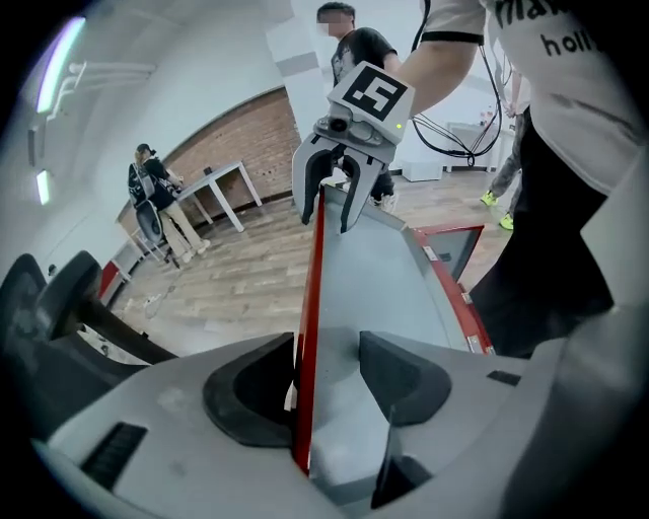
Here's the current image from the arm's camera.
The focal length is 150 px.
* **estimated depth of the spot at pixel (280, 318):** 0.81 m
* **the spot at pixel (228, 283) camera distance:** 1.13 m
* **further back: the spot at pixel (216, 204) or the spot at pixel (418, 158):** The spot at pixel (216, 204)
* **camera range to the spot at pixel (285, 237):** 1.39 m
* **viewer distance to the spot at pixel (239, 194):** 2.14 m
